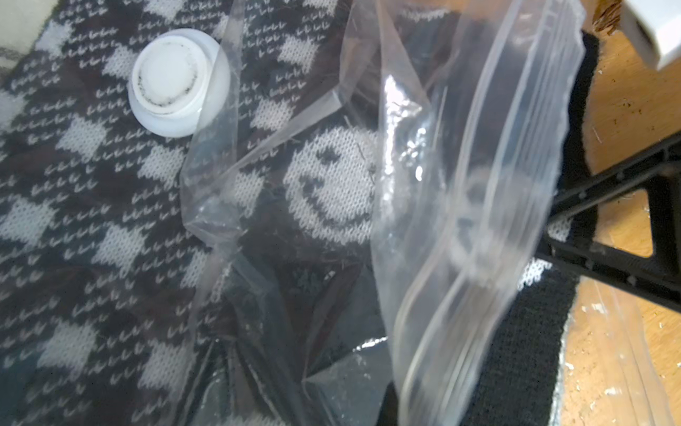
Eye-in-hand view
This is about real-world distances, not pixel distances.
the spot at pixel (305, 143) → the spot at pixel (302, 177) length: 0.8 inches
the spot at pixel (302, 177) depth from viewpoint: 8.0 inches
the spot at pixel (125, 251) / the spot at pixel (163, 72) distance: 3.8 inches
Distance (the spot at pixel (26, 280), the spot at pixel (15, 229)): 1.1 inches
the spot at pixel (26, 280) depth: 8.1 inches
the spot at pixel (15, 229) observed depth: 8.4 inches
